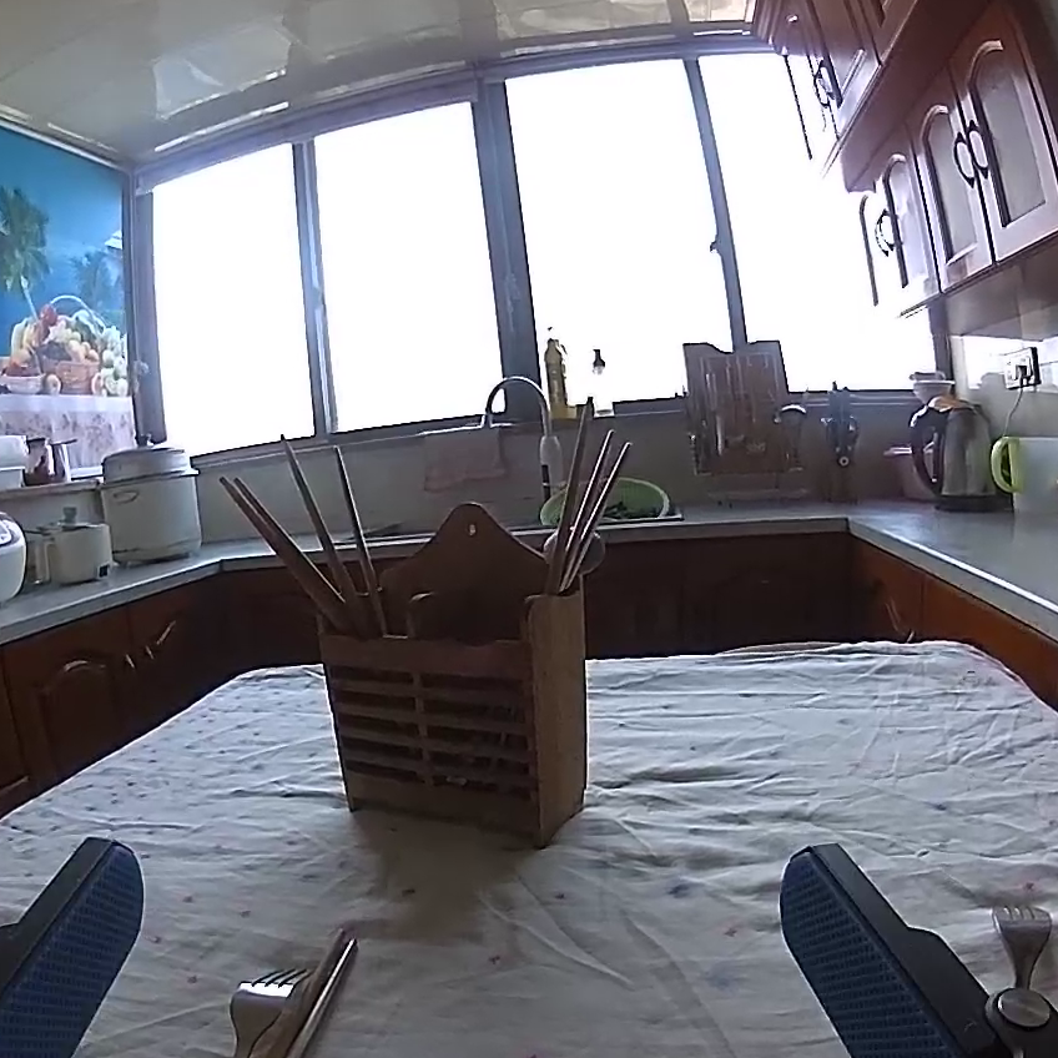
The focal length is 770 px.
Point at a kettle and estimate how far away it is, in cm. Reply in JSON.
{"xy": [950, 432], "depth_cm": 135.6}
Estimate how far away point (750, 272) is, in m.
2.013
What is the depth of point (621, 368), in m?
2.168
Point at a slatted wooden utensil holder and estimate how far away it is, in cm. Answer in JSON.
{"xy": [443, 725], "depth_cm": 43.3}
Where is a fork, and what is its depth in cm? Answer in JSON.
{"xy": [256, 1001], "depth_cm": 27.2}
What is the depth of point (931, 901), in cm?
29.2
